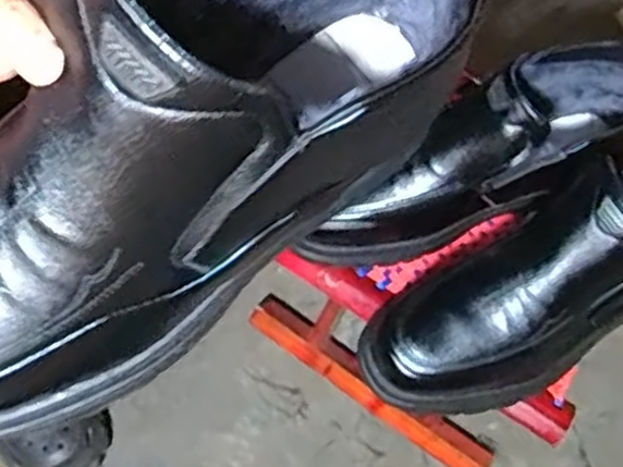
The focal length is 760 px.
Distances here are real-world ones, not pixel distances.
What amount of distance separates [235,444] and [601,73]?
1.858 feet

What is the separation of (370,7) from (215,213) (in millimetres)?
140

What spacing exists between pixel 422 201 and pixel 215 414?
439mm

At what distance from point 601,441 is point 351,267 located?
17.80 inches

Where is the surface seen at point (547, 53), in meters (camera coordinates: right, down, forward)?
(0.172, -0.132, 0.552)

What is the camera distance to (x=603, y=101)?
2.063 ft

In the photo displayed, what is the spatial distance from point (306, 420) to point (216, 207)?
2.198 ft

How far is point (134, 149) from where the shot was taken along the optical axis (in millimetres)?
244

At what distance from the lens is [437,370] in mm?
528

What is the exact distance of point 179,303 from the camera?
31.8 cm

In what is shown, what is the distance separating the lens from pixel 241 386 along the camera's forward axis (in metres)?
0.91

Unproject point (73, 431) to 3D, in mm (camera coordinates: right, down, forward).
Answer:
(-251, 209, 809)

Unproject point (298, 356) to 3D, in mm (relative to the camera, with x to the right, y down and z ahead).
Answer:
(-15, 145, 901)

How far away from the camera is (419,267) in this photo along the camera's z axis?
0.64 m

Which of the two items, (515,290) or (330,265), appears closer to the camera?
(515,290)

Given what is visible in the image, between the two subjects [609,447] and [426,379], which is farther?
[609,447]

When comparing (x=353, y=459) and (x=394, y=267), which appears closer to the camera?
(x=394, y=267)

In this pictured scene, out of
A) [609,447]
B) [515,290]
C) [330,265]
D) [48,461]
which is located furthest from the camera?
[609,447]

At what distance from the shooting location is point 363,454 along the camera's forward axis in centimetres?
87.7

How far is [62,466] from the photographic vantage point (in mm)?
810

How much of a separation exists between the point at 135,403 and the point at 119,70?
72.1cm

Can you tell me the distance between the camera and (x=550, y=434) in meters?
0.58

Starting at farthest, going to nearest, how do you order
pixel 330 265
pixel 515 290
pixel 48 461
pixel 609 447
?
pixel 609 447 > pixel 48 461 > pixel 330 265 > pixel 515 290
